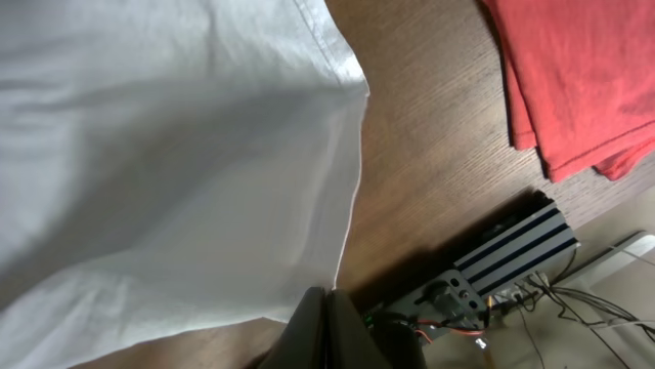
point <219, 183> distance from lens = 27.9 cm
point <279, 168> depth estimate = 27.6 cm
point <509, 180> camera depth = 29.6 cm
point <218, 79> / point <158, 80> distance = 4.9 cm
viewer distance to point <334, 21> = 24.6 cm
